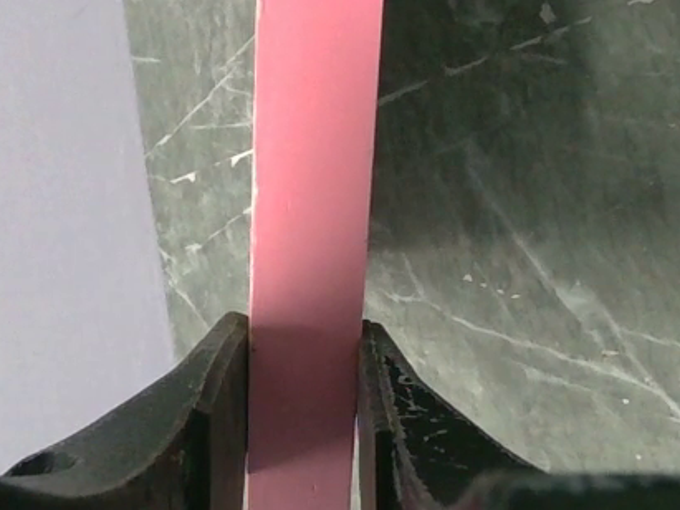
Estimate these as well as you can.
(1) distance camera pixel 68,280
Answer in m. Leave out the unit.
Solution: 0.620
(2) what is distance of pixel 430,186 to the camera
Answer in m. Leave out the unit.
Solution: 0.369
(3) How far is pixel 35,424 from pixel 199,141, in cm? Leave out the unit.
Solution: 27.5
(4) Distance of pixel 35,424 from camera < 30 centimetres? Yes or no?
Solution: no
